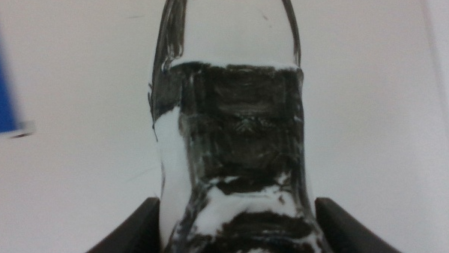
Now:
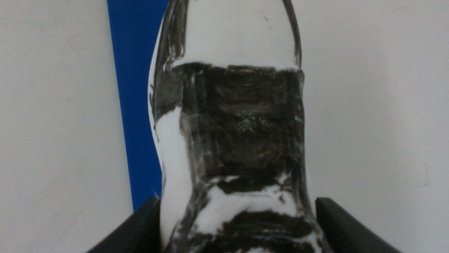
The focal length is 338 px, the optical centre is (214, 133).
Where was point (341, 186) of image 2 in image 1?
[34, 28]
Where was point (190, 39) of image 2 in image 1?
moved
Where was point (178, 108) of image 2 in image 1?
moved
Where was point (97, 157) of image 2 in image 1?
out of view
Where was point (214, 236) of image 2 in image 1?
moved
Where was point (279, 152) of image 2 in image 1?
on the gripper
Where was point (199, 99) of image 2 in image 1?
moved
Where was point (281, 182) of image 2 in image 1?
on the gripper
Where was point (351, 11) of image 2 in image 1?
out of view
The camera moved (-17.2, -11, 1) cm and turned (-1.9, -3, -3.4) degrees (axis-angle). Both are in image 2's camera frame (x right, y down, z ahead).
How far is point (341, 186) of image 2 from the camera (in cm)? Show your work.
Same point in image 1: (34, 28)
Lens distortion: small
Without the rotation = (34, 28) rotated by (1.9, 3, 3.4) degrees = (61, 9)
Disparity in x = 61 - 341 = -280 px
Pixels from centre = 61 - 214 = -153 px
Depth = (focal length * move right - pixels from centre * move ahead) / disparity = (338 * (-17.2) - (-153) * 1) / (-280) = (-5813.6 - (-153)) / (-280) = -5660.6 / (-280) = 20.2 cm
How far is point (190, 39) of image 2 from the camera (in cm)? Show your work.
Same point in image 1: it moved, so can't triangulate
Estimated depth ~ 9.9 cm
